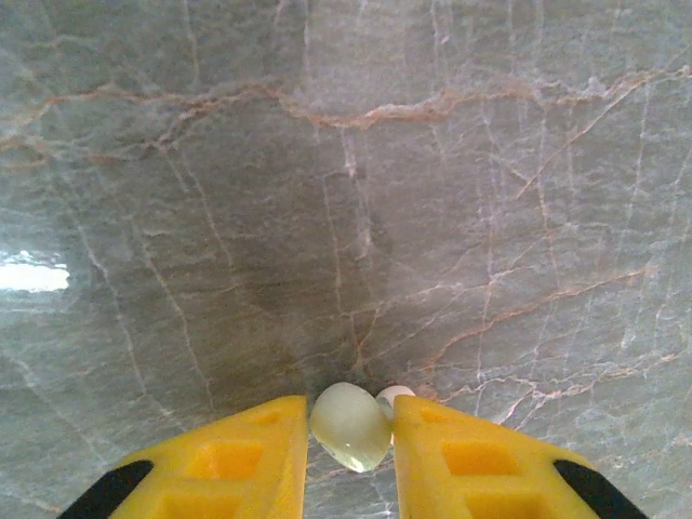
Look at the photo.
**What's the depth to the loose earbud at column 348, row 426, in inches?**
3.4 in

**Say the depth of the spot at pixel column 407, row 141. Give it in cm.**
7.3 cm

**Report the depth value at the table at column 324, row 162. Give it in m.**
0.070 m

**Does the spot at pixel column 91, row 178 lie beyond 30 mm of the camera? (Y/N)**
Y

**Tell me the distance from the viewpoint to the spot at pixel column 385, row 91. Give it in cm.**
6.8 cm

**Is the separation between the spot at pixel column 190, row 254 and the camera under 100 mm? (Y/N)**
Y

